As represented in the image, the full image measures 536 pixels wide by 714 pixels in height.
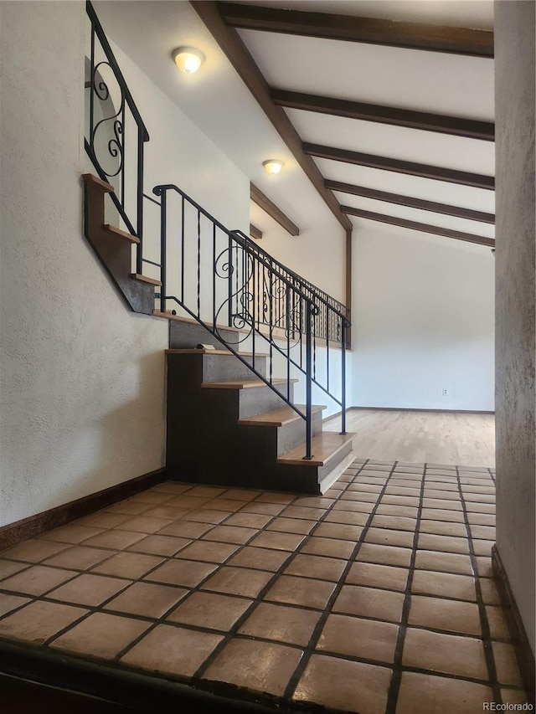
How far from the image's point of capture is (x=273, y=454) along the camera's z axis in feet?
8.59

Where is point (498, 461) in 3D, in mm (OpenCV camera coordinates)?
(799, 363, 1595)

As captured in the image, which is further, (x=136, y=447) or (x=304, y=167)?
(x=304, y=167)

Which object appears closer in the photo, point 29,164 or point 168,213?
point 29,164

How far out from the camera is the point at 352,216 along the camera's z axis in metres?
7.89

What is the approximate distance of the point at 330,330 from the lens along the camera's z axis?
7.87 meters

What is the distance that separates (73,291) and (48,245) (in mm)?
230

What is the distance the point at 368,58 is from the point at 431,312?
5.41 m

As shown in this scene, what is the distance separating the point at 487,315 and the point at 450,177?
365 cm

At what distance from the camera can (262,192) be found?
6.26m

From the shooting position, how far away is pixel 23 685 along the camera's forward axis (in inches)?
44.6

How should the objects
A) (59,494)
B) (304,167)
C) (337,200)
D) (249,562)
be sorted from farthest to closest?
(337,200)
(304,167)
(59,494)
(249,562)

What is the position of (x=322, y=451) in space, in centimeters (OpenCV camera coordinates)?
(33, 58, 282)

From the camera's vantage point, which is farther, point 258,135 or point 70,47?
point 258,135

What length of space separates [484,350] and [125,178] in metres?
6.58

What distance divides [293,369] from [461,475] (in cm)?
280

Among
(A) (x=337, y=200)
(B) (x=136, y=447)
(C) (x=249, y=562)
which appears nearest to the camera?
(C) (x=249, y=562)

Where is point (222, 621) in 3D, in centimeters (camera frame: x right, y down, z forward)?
(-13, 73, 128)

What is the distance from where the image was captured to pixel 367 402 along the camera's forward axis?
8312 millimetres

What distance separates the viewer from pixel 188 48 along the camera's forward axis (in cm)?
313

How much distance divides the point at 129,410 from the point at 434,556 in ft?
5.36

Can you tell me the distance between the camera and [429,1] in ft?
8.25

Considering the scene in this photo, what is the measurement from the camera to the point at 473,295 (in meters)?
7.78
